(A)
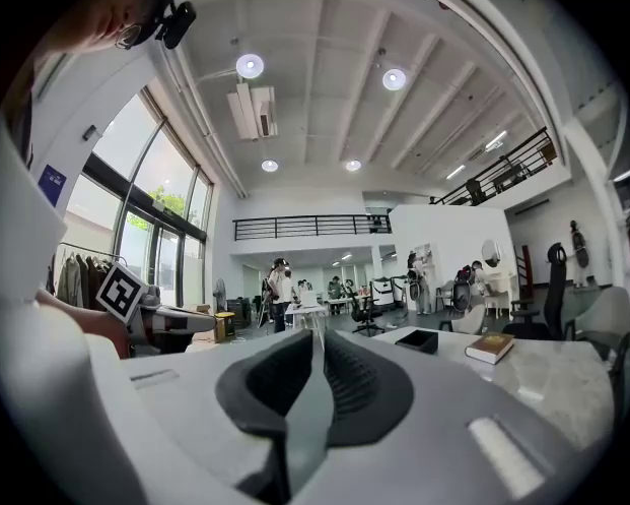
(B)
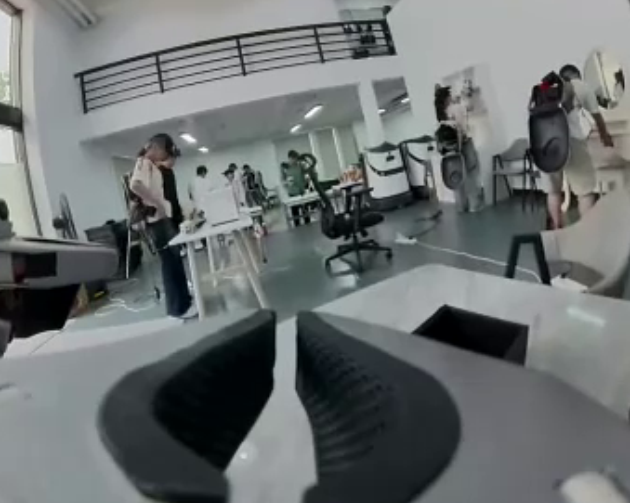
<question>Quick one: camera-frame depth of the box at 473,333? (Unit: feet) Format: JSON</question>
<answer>{"result_ft": 1.3}</answer>
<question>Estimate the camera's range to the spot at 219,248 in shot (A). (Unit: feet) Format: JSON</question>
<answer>{"result_ft": 14.1}</answer>
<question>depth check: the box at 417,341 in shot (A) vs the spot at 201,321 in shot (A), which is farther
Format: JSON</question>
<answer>{"result": "box at 417,341 in shot (A)"}</answer>
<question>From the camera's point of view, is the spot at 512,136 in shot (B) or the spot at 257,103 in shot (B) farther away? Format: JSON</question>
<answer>{"result": "spot at 257,103 in shot (B)"}</answer>
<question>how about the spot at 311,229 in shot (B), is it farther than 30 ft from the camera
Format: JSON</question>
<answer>{"result": false}</answer>
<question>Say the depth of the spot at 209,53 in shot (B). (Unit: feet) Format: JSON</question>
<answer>{"result_ft": 12.6}</answer>
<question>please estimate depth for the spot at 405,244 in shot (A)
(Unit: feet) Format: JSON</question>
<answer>{"result_ft": 16.4}</answer>
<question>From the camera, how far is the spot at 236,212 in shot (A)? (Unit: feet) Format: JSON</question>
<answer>{"result_ft": 18.1}</answer>
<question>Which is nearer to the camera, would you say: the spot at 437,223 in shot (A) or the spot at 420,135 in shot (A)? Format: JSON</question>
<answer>{"result": "spot at 437,223 in shot (A)"}</answer>
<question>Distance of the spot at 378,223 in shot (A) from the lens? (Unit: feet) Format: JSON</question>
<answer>{"result_ft": 20.7}</answer>
